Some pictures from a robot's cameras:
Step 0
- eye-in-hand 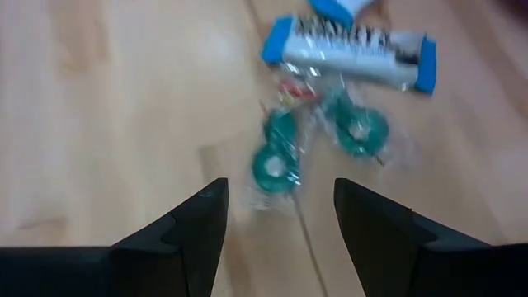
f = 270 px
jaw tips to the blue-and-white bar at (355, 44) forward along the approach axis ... 5.7 cm
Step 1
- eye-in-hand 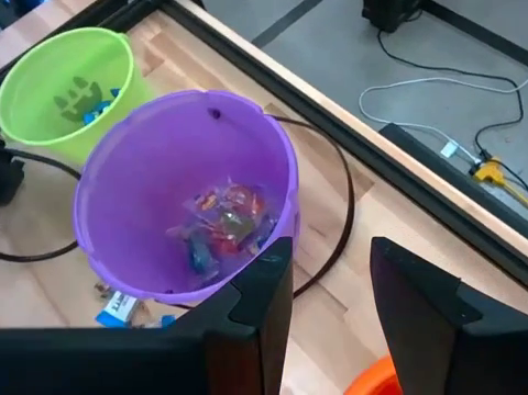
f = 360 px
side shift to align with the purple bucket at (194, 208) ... Left by 13.1 cm
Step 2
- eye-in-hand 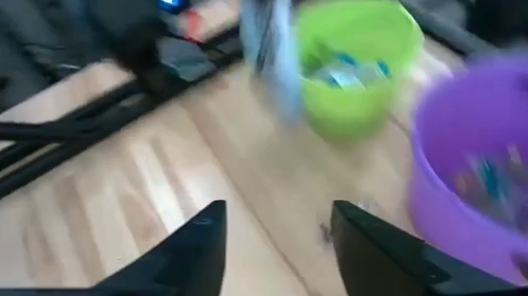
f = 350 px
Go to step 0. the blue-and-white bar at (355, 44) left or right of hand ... Right
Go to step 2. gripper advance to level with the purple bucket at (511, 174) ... 22.6 cm
